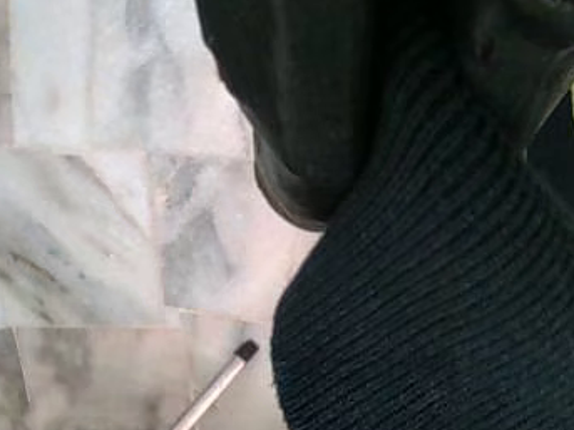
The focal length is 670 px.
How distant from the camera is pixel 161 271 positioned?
1.058m

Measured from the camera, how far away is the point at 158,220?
101.9 centimetres

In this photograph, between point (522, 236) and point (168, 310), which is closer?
point (522, 236)

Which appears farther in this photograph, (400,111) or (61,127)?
(61,127)

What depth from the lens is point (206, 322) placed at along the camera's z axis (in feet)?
3.526

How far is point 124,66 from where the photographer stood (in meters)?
0.930

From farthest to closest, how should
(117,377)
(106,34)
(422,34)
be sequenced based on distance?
(117,377) → (106,34) → (422,34)

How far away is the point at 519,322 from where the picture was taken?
0.064 metres

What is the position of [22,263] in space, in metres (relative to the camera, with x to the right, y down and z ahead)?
(-0.432, 0.082, 1.134)

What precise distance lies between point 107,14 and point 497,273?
0.918 m

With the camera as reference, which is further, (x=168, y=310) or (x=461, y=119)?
(x=168, y=310)

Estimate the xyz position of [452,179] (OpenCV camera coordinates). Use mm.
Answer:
(16, -3, 65)

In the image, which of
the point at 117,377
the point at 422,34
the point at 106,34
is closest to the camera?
the point at 422,34

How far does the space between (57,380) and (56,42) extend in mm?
616

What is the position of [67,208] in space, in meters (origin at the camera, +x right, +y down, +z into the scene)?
(-0.333, -0.008, 1.058)

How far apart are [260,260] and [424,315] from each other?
36.81 inches

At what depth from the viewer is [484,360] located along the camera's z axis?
0.212 feet

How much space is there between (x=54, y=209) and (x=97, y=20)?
31.0 centimetres

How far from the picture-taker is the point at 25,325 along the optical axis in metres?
1.195

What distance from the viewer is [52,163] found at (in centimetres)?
102.9

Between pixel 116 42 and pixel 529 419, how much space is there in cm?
92.1

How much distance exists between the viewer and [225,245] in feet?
3.291
